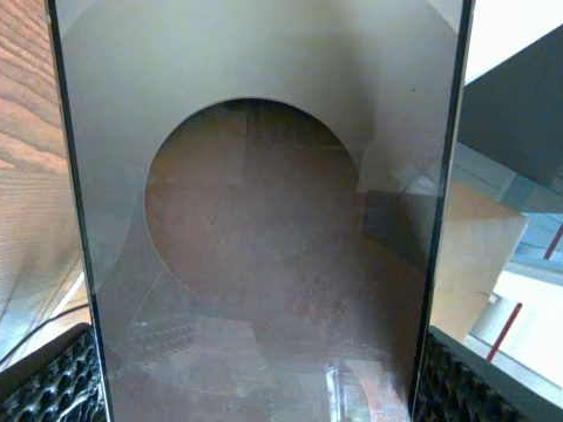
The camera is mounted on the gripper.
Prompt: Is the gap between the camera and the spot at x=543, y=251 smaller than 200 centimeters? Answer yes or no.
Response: no

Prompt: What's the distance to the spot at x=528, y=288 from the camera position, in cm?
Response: 229.0 centimeters

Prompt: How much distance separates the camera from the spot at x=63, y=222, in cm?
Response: 43.8 centimeters

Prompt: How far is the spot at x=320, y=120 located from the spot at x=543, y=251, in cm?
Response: 325.7 centimeters

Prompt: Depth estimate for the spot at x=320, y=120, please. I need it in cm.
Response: 7.9 centimeters

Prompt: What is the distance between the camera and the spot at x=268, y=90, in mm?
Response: 77 millimeters

